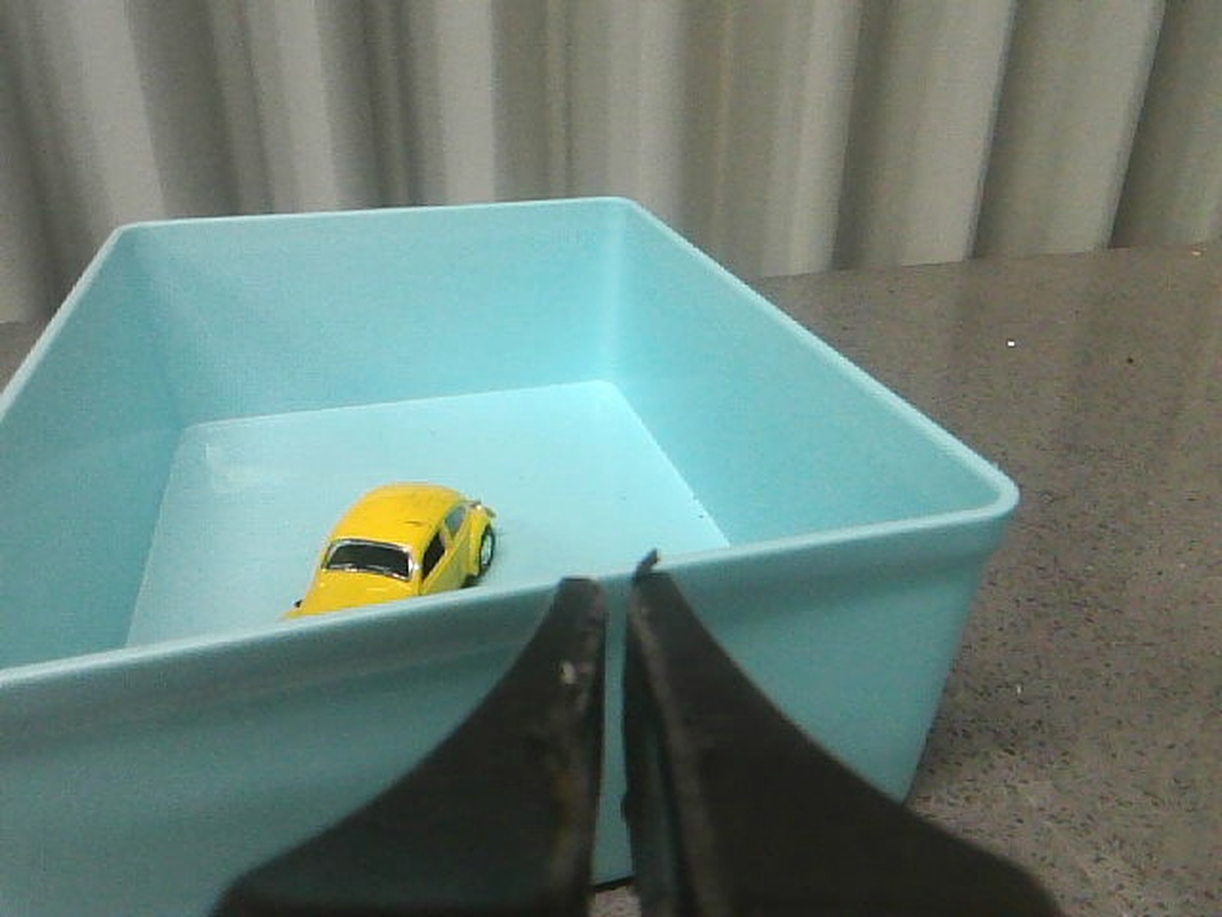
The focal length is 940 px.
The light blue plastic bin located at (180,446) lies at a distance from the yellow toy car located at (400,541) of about 0.18 metres.
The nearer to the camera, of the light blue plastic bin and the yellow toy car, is the yellow toy car.
